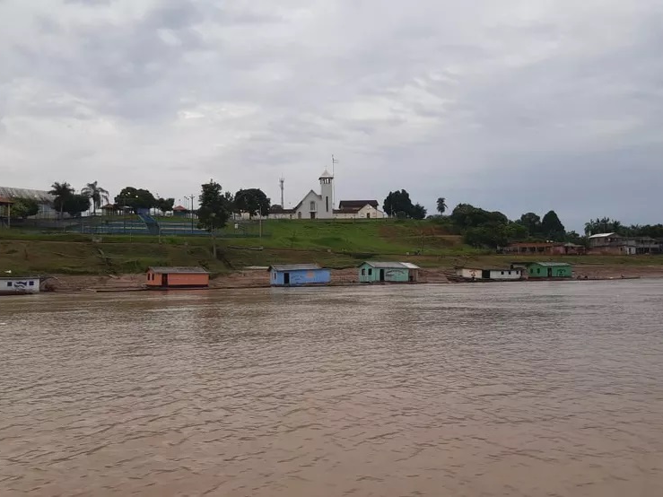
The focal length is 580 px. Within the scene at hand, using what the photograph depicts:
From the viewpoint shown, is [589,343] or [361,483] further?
[589,343]

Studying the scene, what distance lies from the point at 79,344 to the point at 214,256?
2121 inches

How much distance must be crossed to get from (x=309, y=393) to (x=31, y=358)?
1028cm

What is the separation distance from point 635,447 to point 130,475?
7.90 metres

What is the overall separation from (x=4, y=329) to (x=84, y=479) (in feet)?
68.2

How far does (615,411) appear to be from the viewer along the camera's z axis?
1154cm

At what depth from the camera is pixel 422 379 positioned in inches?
572

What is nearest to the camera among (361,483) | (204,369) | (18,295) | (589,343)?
(361,483)

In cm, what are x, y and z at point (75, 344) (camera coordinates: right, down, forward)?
(-941, 355, 2096)

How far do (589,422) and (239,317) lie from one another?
22899 millimetres

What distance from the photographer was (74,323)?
28257 millimetres

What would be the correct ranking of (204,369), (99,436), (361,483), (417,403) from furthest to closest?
(204,369), (417,403), (99,436), (361,483)

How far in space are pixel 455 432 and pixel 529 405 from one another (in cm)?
259

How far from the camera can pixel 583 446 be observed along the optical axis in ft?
31.2

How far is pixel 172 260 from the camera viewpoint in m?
70.0

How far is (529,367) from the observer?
16.1 metres

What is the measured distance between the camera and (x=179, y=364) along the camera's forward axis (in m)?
16.9

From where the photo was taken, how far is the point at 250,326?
26.6m

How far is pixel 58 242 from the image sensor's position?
67982mm

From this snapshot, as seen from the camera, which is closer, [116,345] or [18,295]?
[116,345]

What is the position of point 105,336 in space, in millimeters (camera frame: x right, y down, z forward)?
(-9185, 3592, 23167)

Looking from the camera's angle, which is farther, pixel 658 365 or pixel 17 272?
pixel 17 272

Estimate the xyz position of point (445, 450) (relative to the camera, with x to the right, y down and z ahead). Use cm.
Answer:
(182, 324, 932)
